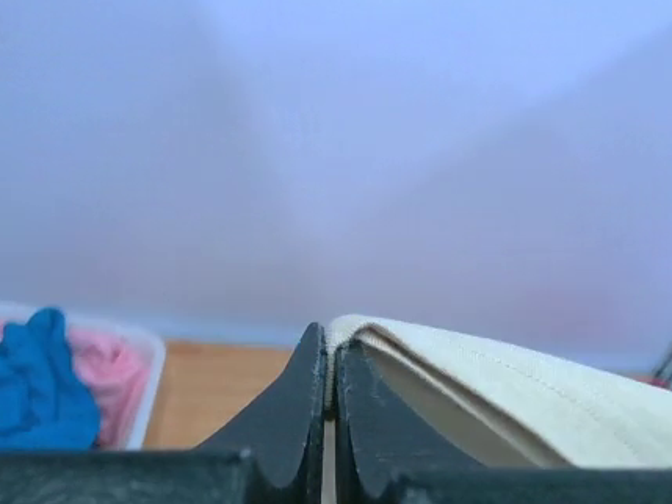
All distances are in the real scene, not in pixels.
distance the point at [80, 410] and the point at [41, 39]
399 millimetres.
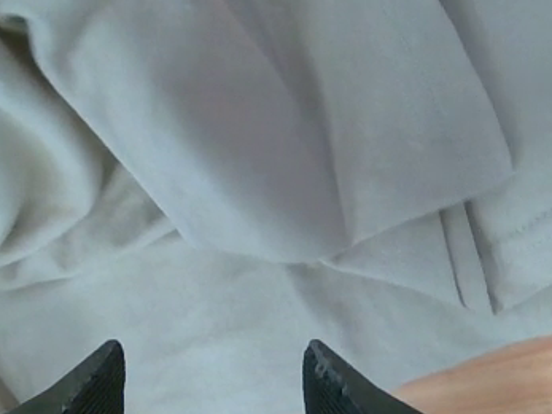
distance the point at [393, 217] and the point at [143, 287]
117 millimetres.
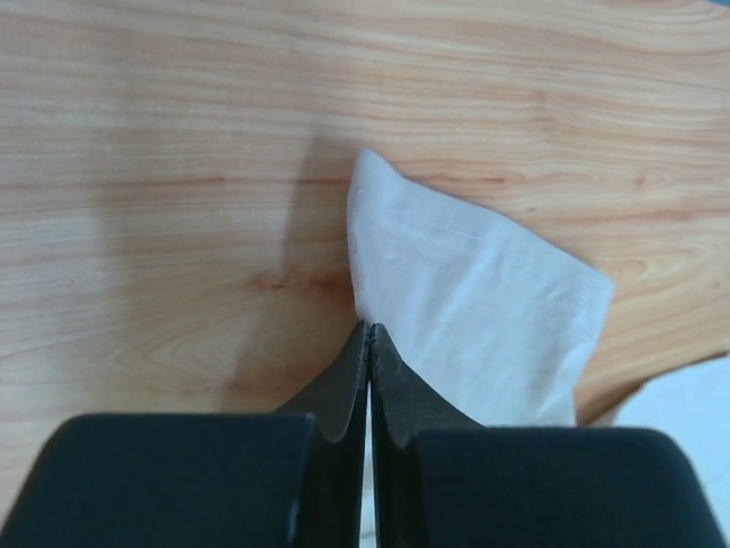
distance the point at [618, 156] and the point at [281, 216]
188 millimetres.
